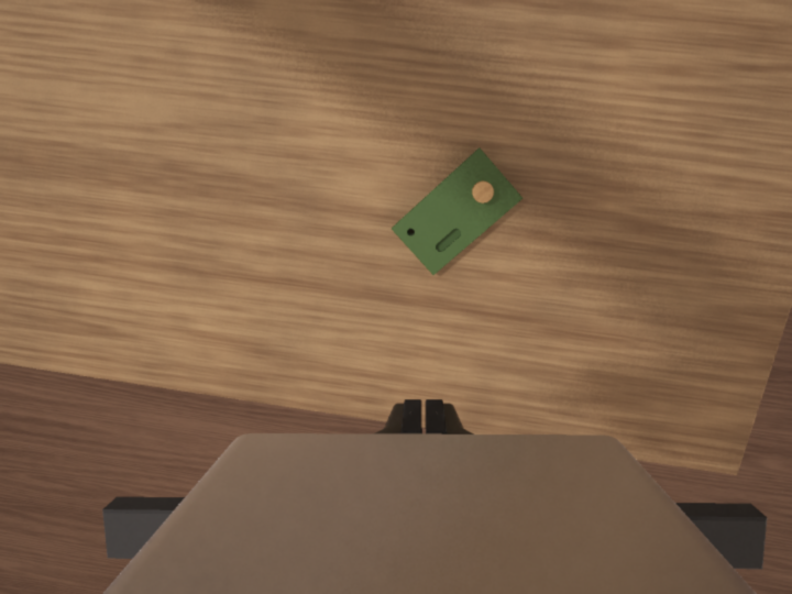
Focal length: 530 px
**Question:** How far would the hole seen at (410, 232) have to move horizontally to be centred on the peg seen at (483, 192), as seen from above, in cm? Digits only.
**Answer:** 5.1

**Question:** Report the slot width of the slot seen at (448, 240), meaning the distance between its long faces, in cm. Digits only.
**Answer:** 0.6

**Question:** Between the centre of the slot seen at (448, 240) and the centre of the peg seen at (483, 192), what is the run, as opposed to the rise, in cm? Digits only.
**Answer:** 3.7

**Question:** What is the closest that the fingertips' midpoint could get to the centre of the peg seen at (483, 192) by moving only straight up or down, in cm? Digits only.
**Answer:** 6.3

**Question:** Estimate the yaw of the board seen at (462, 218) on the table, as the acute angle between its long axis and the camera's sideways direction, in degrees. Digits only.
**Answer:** 43

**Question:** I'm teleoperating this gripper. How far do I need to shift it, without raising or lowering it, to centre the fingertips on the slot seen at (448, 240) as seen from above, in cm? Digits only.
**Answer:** 2.7

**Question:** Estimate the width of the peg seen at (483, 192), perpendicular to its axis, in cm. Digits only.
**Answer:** 1.2

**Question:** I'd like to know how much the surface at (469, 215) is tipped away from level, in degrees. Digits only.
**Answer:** 0

